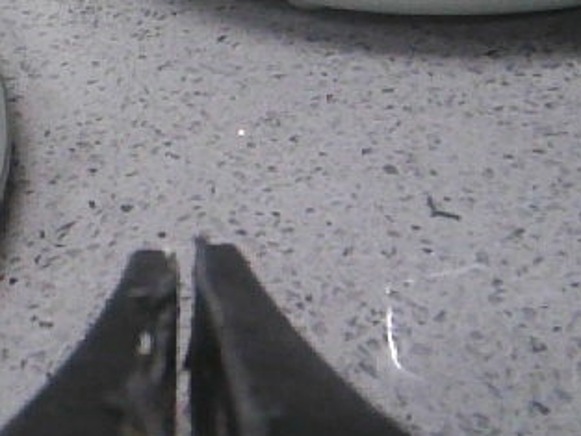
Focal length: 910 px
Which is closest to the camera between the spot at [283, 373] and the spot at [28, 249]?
the spot at [283, 373]
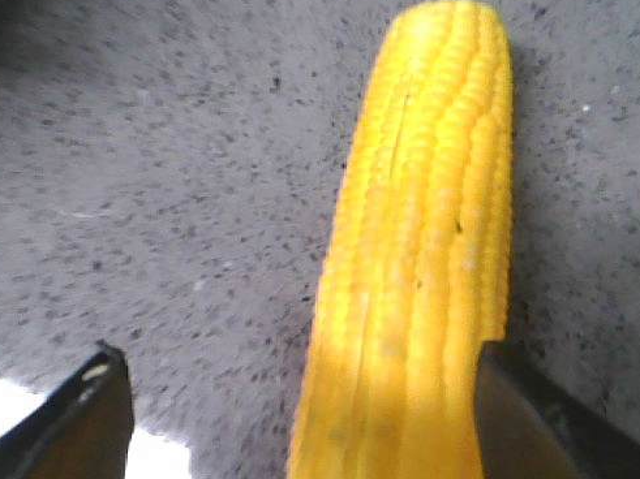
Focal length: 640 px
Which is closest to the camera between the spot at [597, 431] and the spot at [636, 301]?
the spot at [597, 431]
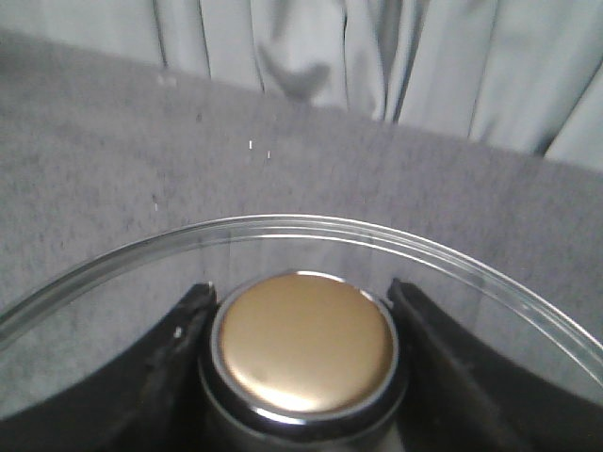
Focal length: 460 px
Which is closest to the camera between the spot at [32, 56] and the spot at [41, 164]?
the spot at [41, 164]
